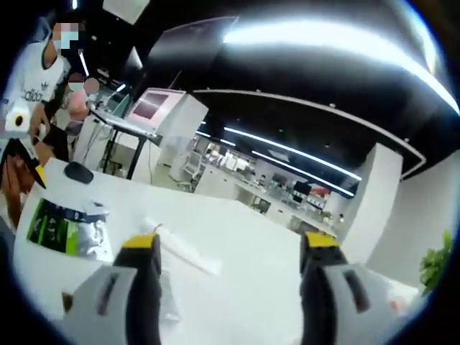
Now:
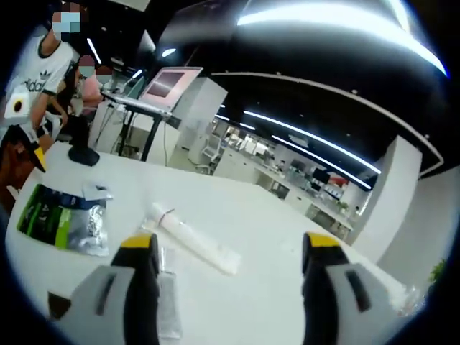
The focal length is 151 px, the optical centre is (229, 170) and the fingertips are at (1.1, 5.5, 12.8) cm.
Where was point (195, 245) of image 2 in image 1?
[183, 252]
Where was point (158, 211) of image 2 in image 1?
[150, 225]
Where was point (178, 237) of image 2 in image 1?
[168, 245]
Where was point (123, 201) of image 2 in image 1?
[119, 216]
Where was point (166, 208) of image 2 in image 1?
[156, 223]
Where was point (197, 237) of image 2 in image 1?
[184, 245]
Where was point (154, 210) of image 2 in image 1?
[146, 224]
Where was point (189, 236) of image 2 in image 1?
[178, 245]
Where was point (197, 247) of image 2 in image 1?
[185, 254]
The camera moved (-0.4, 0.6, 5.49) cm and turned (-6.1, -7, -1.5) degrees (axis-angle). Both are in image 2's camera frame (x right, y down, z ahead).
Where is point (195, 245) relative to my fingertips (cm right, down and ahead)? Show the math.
In image 1: (183, 252)
Lens distortion: too large to triangulate
Depth by eye: about 23.1 cm
Right of the camera: about -5.8 cm
Down from the camera: about 12.9 cm
Offset = (right, down, depth) - fingertips = (-5.8, 12.9, 23.1) - (1.1, 5.5, 12.8) = (-6.9, 7.4, 10.3) cm
Between the fingers? no
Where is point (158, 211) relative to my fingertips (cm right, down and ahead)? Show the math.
In image 1: (150, 225)
Lens distortion: too large to triangulate
Depth by eye: about 23.7 cm
Right of the camera: about -12.4 cm
Down from the camera: about 7.2 cm
Offset = (right, down, depth) - fingertips = (-12.4, 7.2, 23.7) - (1.1, 5.5, 12.8) = (-13.5, 1.7, 10.9) cm
Between the fingers? no
